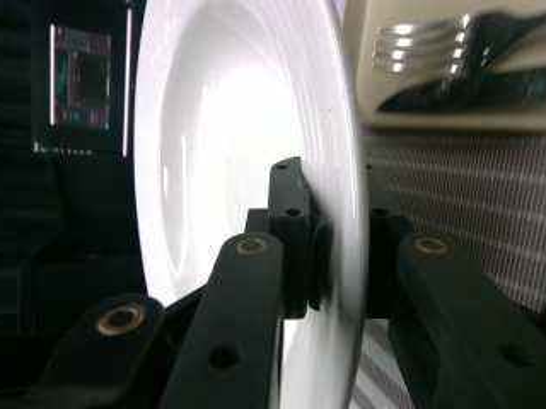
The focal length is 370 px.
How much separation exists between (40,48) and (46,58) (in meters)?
0.042

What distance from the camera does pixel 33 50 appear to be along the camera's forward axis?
1.523m

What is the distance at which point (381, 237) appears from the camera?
0.283 ft

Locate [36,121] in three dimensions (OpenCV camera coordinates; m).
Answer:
(-0.977, -0.343, 1.593)

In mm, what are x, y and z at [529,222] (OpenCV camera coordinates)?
(90, 6, 123)

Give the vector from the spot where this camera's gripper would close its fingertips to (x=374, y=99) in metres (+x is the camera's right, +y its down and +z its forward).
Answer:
(0.047, -0.056, 0.104)

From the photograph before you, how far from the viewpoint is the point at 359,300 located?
79mm

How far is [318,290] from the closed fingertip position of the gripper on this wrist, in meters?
0.030

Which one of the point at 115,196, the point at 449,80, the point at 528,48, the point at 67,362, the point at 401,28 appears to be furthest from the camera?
the point at 115,196

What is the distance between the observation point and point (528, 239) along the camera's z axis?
124 mm

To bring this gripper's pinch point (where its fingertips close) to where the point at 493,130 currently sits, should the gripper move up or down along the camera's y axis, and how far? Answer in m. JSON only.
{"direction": "up", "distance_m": 0.024}

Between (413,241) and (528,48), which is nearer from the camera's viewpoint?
(413,241)

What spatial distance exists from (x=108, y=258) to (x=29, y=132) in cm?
80.7

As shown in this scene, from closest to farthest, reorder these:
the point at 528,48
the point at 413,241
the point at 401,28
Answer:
the point at 413,241 < the point at 528,48 < the point at 401,28

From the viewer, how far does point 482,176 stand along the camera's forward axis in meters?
0.144

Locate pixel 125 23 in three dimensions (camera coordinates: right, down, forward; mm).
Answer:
(-596, -737, 1535)

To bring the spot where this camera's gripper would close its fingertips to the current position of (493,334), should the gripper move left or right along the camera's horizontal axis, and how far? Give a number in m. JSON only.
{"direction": "right", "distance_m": 0.021}

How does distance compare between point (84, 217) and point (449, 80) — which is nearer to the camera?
point (449, 80)

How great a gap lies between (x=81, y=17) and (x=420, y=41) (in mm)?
1707

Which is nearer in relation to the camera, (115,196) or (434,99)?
(434,99)

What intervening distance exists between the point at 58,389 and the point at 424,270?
61mm

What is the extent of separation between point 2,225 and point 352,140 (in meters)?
2.305

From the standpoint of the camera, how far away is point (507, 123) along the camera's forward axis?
122 millimetres

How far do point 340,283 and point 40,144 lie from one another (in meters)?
1.846

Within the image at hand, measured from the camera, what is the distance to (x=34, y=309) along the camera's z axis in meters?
1.570

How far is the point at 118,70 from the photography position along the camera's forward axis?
1.570m

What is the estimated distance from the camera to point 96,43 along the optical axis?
153.9 centimetres
